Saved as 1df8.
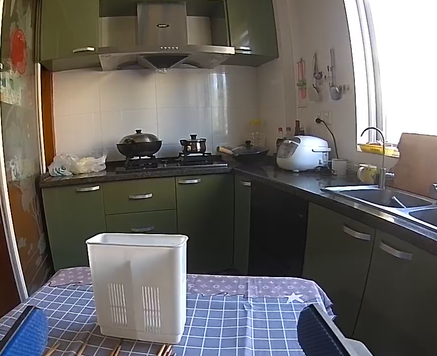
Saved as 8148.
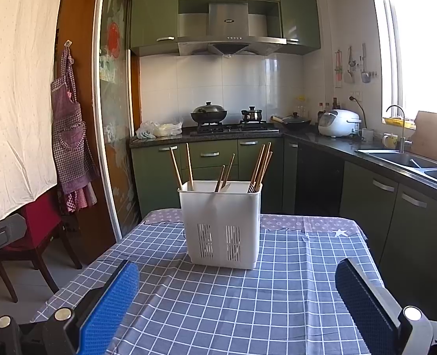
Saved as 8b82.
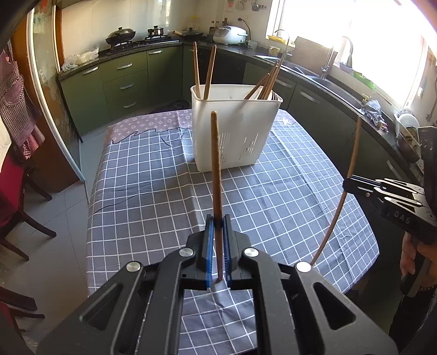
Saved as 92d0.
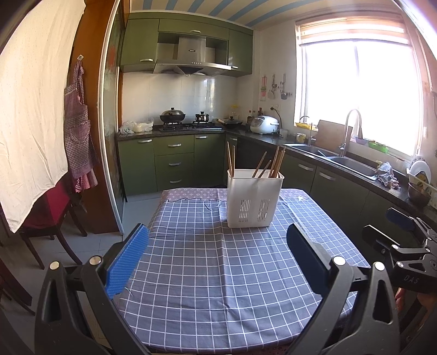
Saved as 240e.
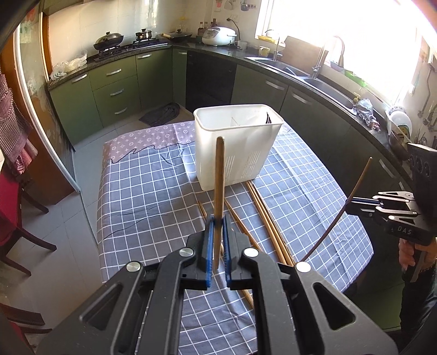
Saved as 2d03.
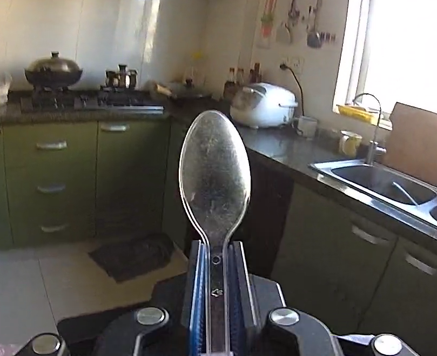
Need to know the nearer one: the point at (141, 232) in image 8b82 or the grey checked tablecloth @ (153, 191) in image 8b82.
The point at (141, 232) in image 8b82.
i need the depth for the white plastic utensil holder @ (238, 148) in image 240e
Approximately 0.3 m.
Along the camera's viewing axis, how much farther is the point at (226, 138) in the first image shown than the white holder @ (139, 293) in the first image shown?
Approximately 2.2 m.
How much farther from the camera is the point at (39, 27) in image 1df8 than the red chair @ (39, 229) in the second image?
0.6 m.
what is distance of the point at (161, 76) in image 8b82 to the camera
Approximately 1.5 m.
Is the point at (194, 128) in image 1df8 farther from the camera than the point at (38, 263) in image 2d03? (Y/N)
Y.
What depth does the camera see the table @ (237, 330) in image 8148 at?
Approximately 0.3 m.
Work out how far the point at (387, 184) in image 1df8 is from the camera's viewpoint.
Approximately 1.3 m.
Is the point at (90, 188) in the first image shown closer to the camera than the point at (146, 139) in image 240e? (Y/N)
N.
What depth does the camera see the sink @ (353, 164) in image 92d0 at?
Approximately 1.0 m.
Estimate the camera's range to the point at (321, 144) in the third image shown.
Approximately 0.8 m.
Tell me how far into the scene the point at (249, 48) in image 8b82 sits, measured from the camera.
Approximately 1.2 m.
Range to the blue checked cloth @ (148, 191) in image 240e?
Approximately 0.3 m.
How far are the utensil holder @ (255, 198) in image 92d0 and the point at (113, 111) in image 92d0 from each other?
Approximately 1.8 m.
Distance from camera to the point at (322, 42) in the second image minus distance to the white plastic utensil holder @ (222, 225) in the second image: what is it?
Approximately 1.5 m.
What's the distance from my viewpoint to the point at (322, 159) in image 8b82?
Approximately 0.4 m.
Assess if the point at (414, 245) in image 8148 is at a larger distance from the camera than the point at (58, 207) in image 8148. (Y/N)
N.
